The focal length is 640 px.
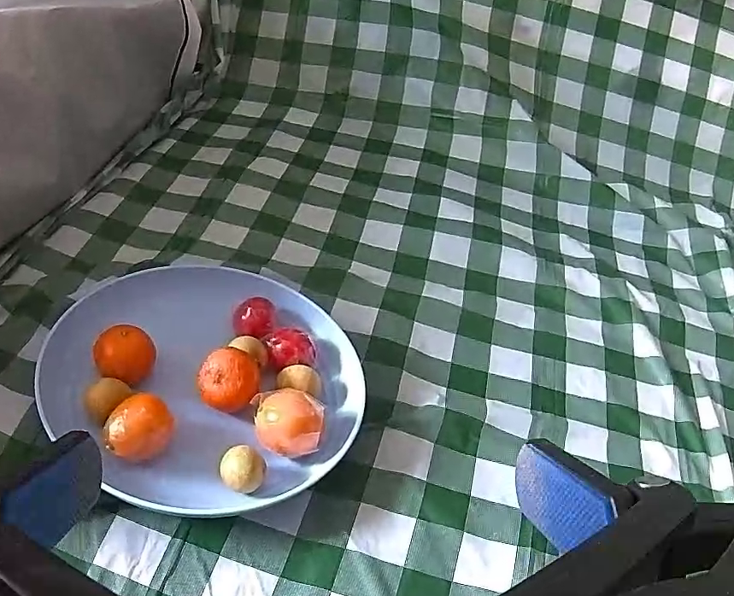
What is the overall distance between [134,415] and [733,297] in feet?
1.709

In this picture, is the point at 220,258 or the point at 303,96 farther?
the point at 303,96

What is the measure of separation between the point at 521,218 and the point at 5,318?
1.479 feet

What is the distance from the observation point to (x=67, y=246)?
0.450 meters

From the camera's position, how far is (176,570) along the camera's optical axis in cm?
28.7

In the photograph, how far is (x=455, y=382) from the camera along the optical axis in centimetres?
42.5

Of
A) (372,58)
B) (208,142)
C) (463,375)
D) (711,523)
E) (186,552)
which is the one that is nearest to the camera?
(711,523)

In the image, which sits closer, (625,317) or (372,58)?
(625,317)

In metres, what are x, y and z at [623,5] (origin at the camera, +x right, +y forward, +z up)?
(0.287, 0.610, 0.317)

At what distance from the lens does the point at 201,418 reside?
0.353 m

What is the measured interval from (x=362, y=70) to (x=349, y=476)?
47.4 cm

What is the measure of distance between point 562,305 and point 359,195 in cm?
20.6

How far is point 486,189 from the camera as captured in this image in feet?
2.030

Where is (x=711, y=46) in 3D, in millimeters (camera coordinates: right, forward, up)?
(394, 607, 279)

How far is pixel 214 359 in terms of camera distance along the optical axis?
0.359 meters

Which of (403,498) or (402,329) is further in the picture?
(402,329)

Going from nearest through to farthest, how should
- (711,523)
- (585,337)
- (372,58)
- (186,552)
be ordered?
(711,523)
(186,552)
(585,337)
(372,58)

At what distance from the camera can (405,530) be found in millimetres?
329

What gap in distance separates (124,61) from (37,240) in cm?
17.9

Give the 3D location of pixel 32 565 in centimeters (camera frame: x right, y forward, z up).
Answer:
(-3.9, 6.3, -3.2)

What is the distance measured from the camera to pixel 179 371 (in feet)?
1.236

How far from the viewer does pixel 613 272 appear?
0.548 meters

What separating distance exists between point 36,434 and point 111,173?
281mm
